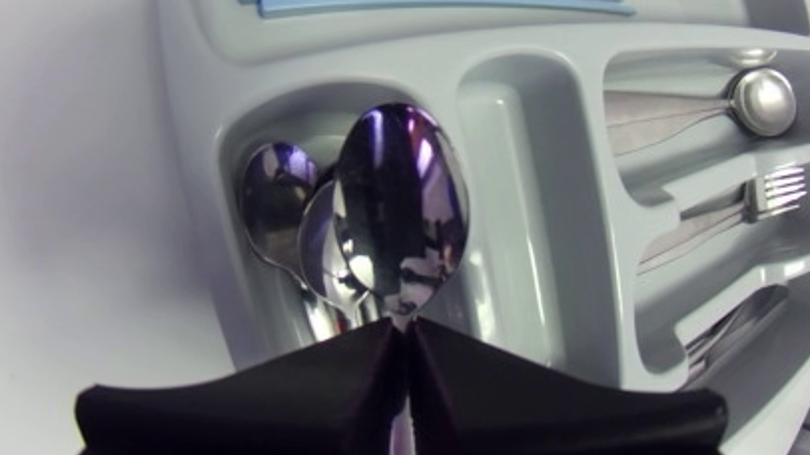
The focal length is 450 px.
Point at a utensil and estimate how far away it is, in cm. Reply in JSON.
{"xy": [647, 116], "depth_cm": 19.1}
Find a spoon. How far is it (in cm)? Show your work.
Location: (402, 190)
Edges: (336, 217), (467, 217)
Size in the image = 467 - 336 = 131 px
Actual size ≈ 3.1 cm
Distance from the camera = focal length · actual size / size in the image = 450 · 3.1 / 131 = 10.6 cm
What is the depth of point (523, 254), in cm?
16.2
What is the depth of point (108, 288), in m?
0.126
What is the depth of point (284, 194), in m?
0.113
